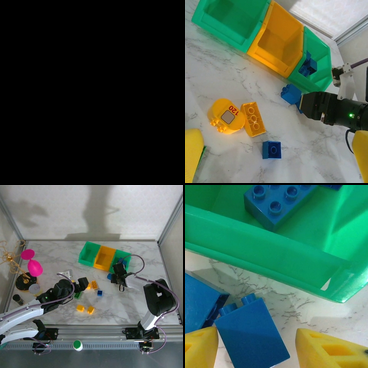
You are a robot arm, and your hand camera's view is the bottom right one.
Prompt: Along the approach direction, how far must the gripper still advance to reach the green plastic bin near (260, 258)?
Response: Around 12 mm to go.

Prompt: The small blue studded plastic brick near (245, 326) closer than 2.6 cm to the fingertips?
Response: Yes.

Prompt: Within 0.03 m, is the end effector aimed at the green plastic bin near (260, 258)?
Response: No.

